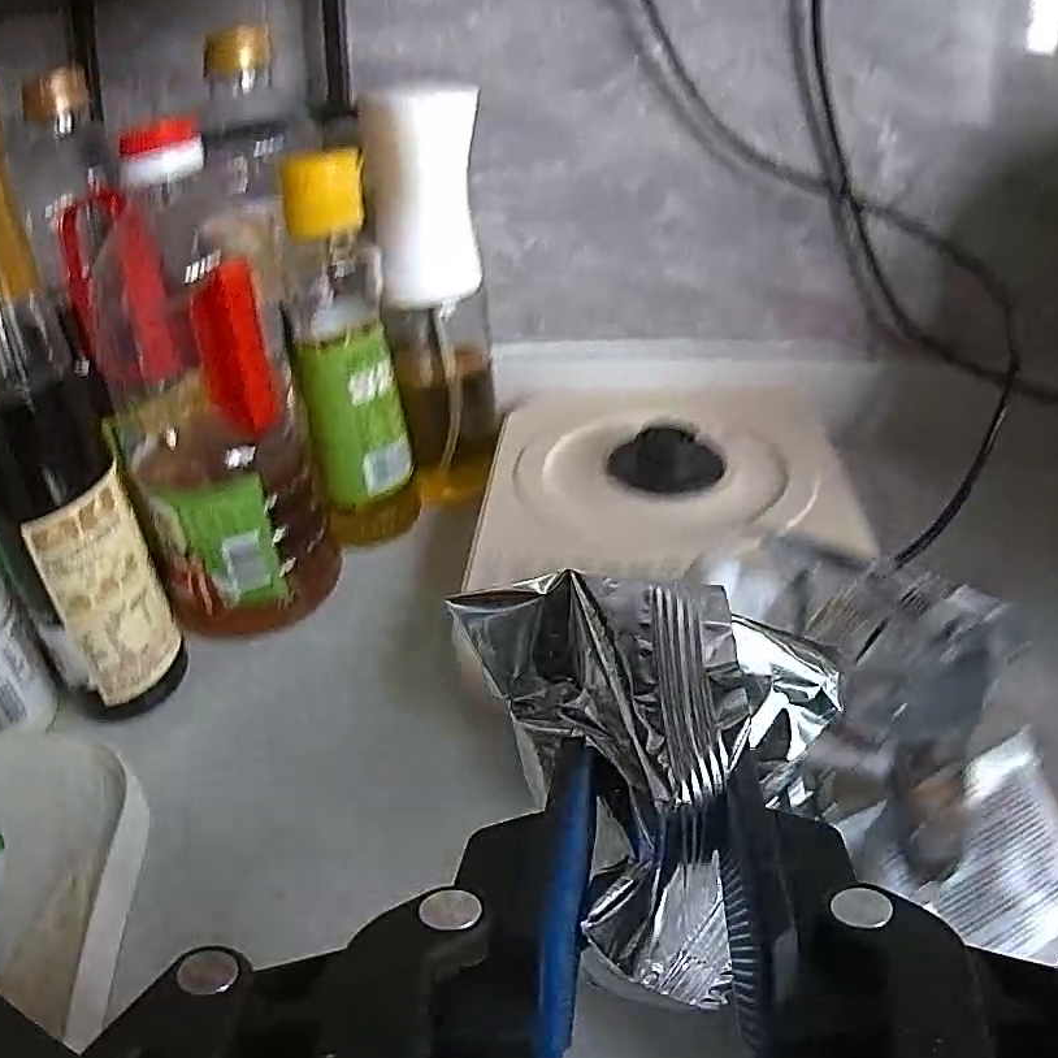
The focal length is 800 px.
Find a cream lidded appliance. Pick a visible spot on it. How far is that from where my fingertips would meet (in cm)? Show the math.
Where the fingertips would meet: at (645, 768), depth ~ 13.1 cm
Cream lidded appliance: at (663, 481), depth ~ 36.7 cm
Ahead = object depth - fingertip depth = 36.7 - 13.1 = 23.6 cm
Right of the fingertips ~ 0.8 cm
Down from the fingertips ~ -7.1 cm
Distance = sqrt(ahead**2 + right**2 + down**2) = sqrt(23.6**2 + 0.8**2 + (-7.1)**2) = 24.7 cm
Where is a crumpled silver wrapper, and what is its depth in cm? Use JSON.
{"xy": [663, 689], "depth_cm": 12.2}
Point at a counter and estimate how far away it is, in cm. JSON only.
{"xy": [286, 741], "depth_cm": 27.7}
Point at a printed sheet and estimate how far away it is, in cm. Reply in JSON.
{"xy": [1014, 845], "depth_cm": 20.1}
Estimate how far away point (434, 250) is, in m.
0.340
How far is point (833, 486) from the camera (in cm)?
37.3
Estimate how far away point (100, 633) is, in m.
0.251
